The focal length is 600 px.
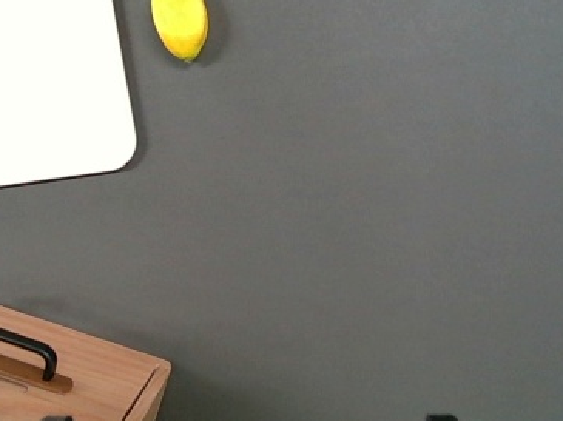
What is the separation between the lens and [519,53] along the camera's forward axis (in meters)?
0.64

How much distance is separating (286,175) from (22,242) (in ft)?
1.03

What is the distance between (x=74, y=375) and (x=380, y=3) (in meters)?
0.50

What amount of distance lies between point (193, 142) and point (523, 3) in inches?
15.15

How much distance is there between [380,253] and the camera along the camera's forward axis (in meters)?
0.68

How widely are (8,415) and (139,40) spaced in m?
0.40

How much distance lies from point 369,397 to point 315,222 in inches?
8.76

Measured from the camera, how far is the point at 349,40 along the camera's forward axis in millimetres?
643

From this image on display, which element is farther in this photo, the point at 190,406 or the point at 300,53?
the point at 190,406

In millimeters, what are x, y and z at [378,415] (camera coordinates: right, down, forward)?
(117, 248, 710)

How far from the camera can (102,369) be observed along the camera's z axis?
635 millimetres

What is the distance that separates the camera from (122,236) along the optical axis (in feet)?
2.23

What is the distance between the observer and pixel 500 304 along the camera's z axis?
685 millimetres

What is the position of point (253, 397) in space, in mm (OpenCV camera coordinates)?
(-34, 225, 709)

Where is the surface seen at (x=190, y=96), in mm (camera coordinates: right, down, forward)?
(-100, -125, 655)

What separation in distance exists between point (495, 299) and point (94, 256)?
0.47m

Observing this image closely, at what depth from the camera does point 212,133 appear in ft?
2.17

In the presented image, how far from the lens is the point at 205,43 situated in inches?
25.43

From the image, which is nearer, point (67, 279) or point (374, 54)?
point (374, 54)

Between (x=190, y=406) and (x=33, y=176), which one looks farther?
(x=190, y=406)

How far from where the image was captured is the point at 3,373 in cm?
55.9
